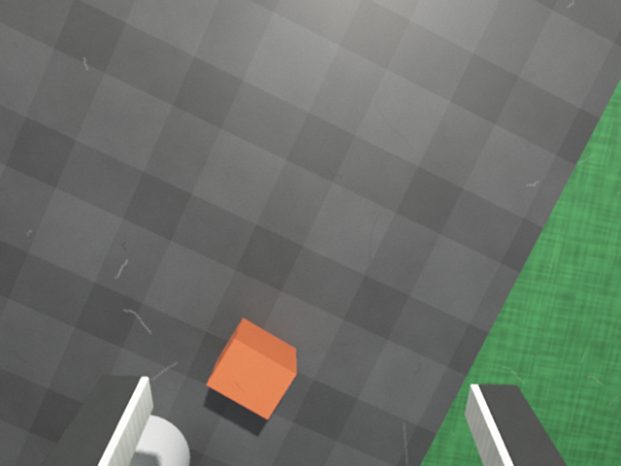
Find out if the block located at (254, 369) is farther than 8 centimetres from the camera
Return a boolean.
true
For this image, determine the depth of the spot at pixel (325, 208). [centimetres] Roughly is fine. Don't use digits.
twenty-two centimetres
